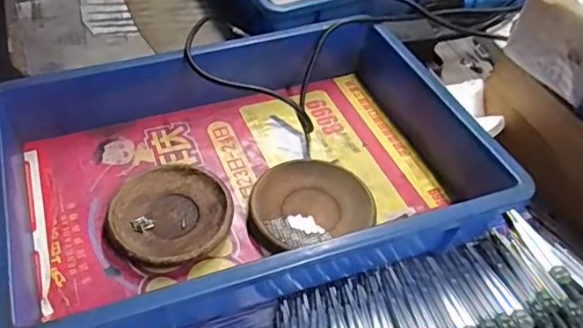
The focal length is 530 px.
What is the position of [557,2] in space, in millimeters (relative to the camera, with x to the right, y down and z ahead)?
(219, -135, 481)

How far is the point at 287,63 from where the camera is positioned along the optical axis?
620mm

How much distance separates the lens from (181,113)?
1.940 feet

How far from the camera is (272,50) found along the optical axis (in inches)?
23.84

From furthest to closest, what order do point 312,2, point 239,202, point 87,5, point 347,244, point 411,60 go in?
point 87,5, point 312,2, point 411,60, point 239,202, point 347,244

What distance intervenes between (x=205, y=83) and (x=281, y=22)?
0.123 m

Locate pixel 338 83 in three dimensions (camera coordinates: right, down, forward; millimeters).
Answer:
(53, -96, 657)

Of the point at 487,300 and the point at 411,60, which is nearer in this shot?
the point at 487,300

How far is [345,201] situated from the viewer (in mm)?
520

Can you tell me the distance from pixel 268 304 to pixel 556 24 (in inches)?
13.49

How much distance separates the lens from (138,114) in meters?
0.575

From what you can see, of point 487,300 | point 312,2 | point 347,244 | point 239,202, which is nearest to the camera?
point 347,244

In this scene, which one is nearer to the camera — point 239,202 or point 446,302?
point 446,302

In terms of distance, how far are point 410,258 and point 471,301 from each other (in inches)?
2.39

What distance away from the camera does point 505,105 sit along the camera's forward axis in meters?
0.566

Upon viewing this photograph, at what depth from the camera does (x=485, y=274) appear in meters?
0.480

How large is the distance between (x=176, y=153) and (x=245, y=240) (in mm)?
127

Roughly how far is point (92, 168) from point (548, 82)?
438mm

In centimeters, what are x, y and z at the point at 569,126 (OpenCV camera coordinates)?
(24.7, -3.3, 51.5)

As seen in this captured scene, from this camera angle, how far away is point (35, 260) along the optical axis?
0.448 meters

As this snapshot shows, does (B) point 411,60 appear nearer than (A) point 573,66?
No

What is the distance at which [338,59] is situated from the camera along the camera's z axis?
0.640 m

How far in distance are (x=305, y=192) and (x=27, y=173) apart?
11.20 inches
